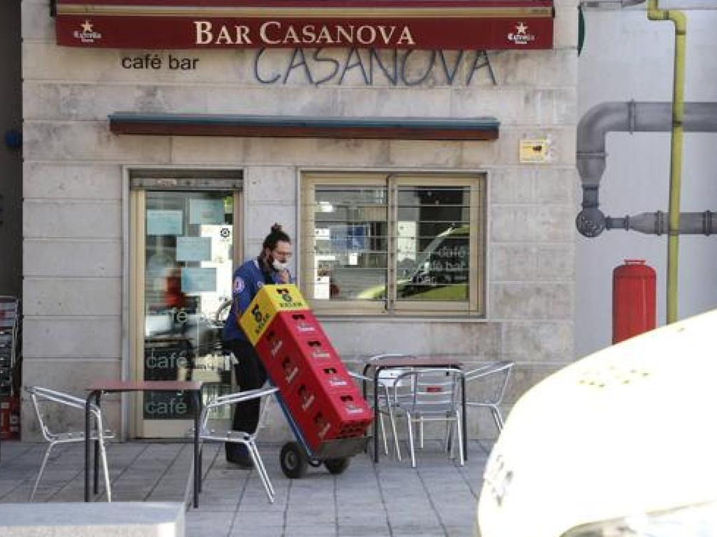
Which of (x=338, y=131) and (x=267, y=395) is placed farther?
(x=338, y=131)

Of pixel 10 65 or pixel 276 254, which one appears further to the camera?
pixel 10 65

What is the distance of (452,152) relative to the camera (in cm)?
1104

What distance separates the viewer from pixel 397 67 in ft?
35.9

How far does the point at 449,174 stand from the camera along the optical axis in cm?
1116

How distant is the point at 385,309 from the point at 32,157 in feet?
10.7

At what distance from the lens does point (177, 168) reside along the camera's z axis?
10931 mm

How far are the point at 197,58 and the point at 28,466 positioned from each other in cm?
363

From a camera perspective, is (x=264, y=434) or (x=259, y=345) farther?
(x=264, y=434)

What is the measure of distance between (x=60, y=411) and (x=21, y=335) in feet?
2.84

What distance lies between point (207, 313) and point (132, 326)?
651 millimetres

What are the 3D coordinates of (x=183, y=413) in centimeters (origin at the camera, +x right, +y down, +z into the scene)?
(-151, 125, 1111)

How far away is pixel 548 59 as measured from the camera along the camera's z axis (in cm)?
1100

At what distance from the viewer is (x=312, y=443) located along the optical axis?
29.2 feet

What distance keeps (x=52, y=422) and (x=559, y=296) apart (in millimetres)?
4433

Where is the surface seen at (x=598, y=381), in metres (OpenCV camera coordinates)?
(0.60, 0.28, 3.25)

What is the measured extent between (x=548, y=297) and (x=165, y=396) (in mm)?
3388

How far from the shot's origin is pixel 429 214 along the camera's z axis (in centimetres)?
1116

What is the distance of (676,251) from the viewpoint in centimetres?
1188

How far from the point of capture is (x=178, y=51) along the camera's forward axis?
35.7 ft

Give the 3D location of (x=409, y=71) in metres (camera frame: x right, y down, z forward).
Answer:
(0.43, -1.68, 10.96)
